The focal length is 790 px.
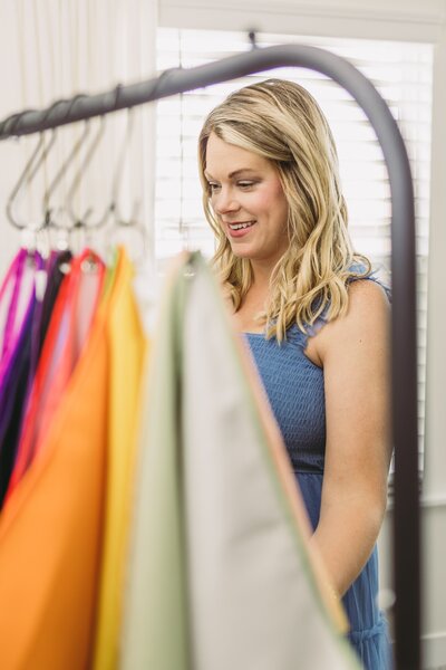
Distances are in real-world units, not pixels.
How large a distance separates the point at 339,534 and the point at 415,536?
1.42ft

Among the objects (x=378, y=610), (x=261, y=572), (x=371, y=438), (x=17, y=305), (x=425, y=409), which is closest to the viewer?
(x=261, y=572)

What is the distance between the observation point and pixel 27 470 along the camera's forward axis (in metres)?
0.53

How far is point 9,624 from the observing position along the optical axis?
0.46 meters

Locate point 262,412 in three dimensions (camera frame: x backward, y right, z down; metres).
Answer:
(-0.47, 0.02, 0.05)

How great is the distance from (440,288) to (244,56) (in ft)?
6.28

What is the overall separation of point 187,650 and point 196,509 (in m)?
0.08

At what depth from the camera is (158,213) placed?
2.21 meters

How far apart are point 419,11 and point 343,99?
341 millimetres

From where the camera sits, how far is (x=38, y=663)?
0.46 metres

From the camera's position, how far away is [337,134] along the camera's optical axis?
236 centimetres

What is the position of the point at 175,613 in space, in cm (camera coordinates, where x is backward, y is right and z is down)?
(-45, -3, 16)

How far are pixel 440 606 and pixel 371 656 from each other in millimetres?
1582

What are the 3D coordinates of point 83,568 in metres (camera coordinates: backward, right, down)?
(-0.48, -0.09, 0.14)

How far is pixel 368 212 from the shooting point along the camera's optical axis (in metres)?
2.41

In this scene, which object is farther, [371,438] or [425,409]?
[425,409]

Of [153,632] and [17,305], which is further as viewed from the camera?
[17,305]

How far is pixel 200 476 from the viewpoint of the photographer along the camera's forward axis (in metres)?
0.46

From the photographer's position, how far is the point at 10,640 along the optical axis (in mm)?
461

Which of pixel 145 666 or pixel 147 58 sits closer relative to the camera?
pixel 145 666

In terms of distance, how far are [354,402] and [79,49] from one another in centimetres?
141

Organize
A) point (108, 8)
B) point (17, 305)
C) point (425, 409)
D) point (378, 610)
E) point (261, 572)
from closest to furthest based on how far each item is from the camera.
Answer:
point (261, 572), point (17, 305), point (378, 610), point (108, 8), point (425, 409)

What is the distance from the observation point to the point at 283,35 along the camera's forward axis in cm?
225
